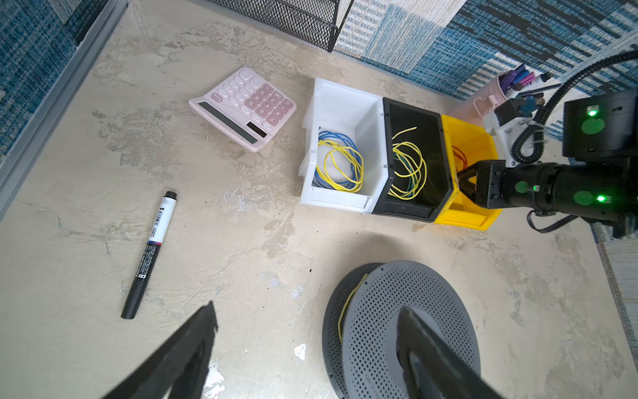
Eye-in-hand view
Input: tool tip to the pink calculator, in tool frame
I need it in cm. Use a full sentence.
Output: Reaching the pink calculator means the fingers travel 9.6 cm left, 4.1 cm up and 32.4 cm forward.
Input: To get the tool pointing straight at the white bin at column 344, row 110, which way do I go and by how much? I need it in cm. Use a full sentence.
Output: Pointing the fingers straight at the white bin calls for a shift of 7.1 cm right and 3.4 cm up.
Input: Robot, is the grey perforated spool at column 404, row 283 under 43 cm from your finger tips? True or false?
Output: True.
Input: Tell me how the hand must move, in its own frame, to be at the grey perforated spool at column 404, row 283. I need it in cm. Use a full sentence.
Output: Measured from the fingertips in the gripper frame, the grey perforated spool at column 404, row 283 lies 13.4 cm right, 14.8 cm down and 15.4 cm forward.
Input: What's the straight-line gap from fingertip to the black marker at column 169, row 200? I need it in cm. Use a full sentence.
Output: Distance from the claw tips to the black marker is estimated at 27.9 cm.
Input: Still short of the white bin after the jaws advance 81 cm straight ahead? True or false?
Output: False.
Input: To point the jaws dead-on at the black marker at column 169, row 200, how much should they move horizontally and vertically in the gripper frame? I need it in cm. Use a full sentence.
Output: The in-plane displacement from the gripper axis to the black marker at column 169, row 200 amounts to 18.0 cm left and 5.6 cm down.
